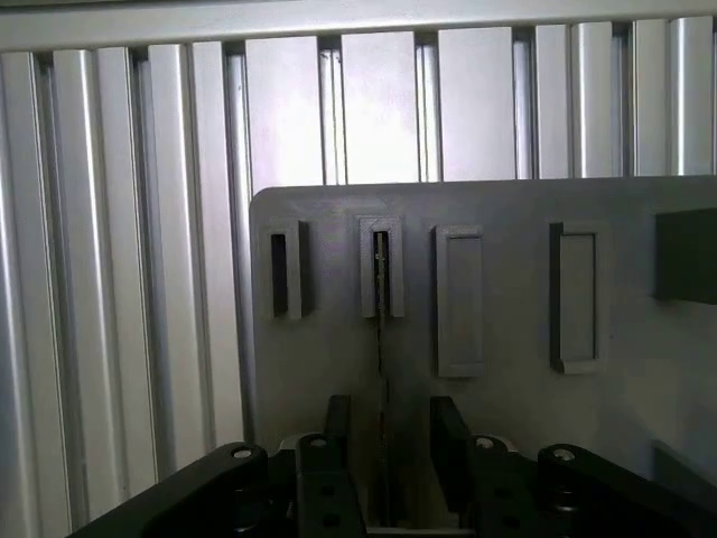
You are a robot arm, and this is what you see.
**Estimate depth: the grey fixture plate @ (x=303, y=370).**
Estimated at 0.179 metres.

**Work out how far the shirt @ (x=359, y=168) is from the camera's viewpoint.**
This photo doesn't show any shirt.

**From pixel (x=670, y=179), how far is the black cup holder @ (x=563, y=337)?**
This photo doesn't show any black cup holder.

